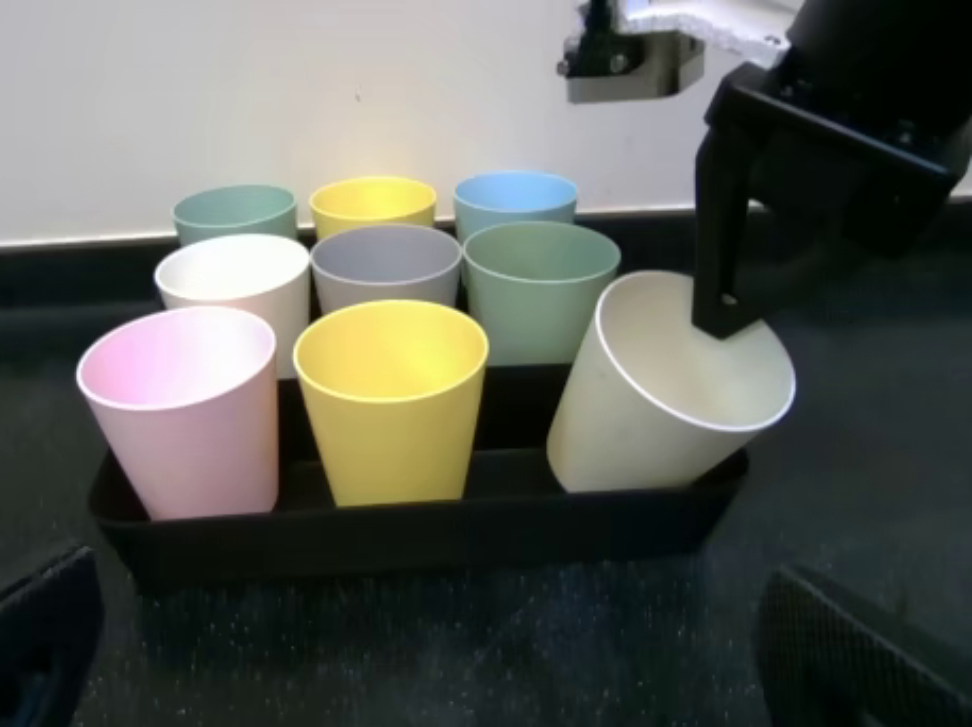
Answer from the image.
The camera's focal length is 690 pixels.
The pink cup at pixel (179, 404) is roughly 0.07 m across.
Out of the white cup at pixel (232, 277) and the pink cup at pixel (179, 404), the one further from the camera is the white cup.
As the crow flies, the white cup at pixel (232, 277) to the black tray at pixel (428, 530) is 0.17 m.
